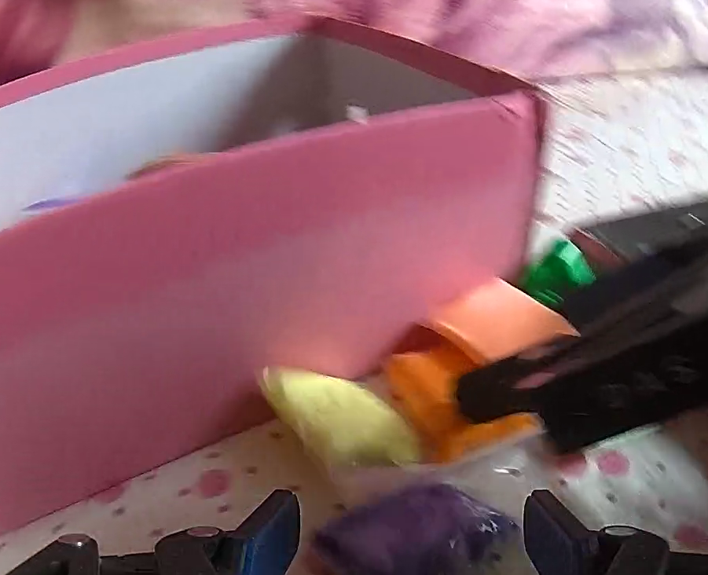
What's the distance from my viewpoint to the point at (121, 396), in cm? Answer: 17.5
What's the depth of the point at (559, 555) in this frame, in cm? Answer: 10.1
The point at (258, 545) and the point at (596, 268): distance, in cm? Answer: 21.1
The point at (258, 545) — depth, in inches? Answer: 4.1
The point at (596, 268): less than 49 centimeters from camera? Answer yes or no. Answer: yes
